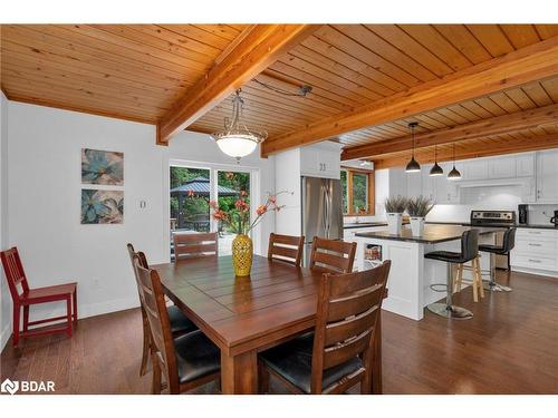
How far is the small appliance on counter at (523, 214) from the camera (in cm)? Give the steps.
Endpoints: (523, 203), (523, 225)
True span ≈ 41.7 cm
Span in the image = 225 - 203 = 22 px
Focal length ≈ 280 px
Depth = focal length · true span / span in the image = 280 · 41.7 / 22 = 530.7 cm
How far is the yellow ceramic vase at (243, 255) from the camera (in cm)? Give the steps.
Endpoints: (242, 234), (242, 277)
True span ≈ 31.4 cm
Span in the image = 277 - 234 = 43 px
Depth = focal length · true span / span in the image = 280 · 31.4 / 43 = 204.5 cm
